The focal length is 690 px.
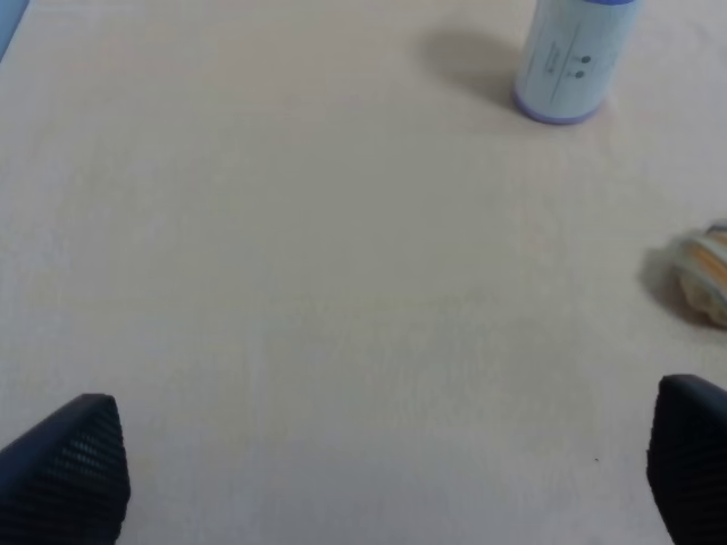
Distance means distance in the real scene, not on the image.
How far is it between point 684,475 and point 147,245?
376 mm

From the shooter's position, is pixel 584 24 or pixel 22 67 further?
pixel 22 67

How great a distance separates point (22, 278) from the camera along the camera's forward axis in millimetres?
415

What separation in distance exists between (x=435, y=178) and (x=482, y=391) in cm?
15.6

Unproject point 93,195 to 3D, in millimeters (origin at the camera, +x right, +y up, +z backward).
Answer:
(-176, 50, -451)

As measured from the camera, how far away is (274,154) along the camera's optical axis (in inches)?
18.77

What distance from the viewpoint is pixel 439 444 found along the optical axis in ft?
1.218

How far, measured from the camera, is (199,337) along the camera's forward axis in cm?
39.9

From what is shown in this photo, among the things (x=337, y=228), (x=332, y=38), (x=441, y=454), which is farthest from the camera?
(x=332, y=38)

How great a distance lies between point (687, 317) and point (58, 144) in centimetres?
42.0

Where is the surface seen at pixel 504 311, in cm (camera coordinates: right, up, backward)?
(8.3, -2.3, -41.7)

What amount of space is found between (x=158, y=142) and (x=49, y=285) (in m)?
0.125

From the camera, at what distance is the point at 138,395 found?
37.9 cm

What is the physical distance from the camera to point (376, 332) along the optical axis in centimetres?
40.6

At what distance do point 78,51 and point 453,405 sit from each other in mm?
383

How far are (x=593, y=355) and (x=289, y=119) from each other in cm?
26.1

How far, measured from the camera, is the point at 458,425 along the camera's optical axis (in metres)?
0.378

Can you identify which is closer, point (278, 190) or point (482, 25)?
point (278, 190)

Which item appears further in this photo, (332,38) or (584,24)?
(332,38)

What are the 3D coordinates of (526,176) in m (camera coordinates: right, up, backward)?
(0.109, 0.067, -0.476)

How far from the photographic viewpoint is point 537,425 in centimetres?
37.9

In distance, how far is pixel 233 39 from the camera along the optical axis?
0.539 meters

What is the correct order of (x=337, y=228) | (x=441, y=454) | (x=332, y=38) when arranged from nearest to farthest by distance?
(x=441, y=454) < (x=337, y=228) < (x=332, y=38)
